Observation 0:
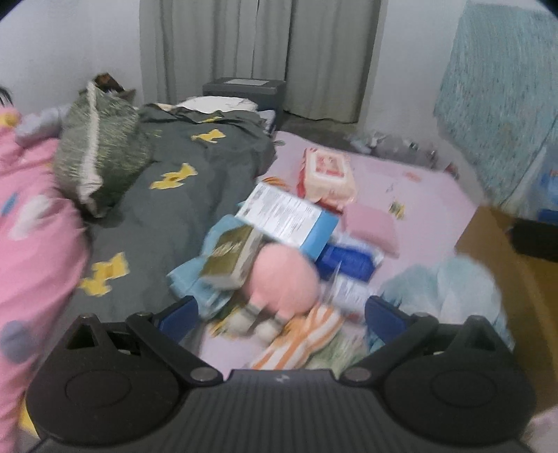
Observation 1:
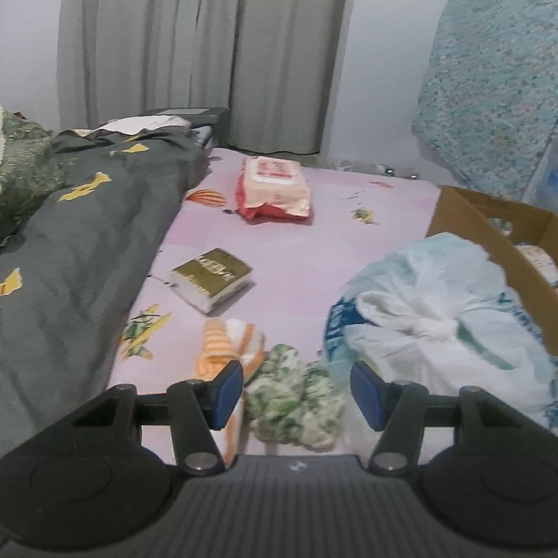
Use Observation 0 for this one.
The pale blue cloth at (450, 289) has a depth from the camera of 24 cm.
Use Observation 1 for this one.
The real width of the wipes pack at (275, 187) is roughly 11 cm.
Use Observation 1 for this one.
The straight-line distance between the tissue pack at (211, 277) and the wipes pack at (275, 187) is 22 cm.
